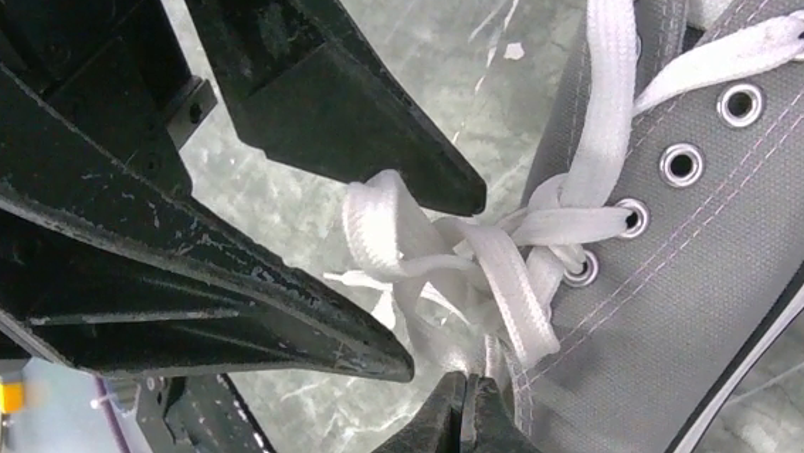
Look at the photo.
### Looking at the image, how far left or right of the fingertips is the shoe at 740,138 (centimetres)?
5.8 centimetres to the right, approximately.

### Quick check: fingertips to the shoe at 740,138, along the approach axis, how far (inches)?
Around 1.2 inches to go.

